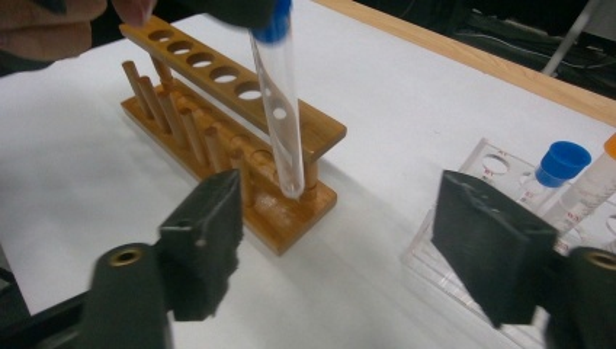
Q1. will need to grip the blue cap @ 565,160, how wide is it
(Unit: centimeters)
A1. 1.6 cm.

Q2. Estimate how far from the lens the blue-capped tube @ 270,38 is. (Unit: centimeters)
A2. 10.1 cm.

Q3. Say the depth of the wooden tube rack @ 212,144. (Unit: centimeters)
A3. 22.1 cm.

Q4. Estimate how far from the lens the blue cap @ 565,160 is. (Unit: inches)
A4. 5.7 in.

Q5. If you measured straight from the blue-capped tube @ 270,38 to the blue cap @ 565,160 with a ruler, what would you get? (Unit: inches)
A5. 5.6 in.

